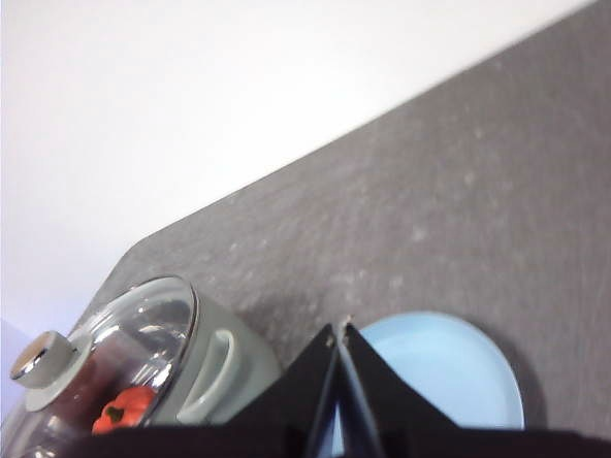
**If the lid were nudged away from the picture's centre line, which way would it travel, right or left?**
left

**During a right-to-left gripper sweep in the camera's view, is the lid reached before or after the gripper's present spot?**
after

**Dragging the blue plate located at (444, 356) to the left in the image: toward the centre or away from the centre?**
toward the centre

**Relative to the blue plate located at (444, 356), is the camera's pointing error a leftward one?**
yes

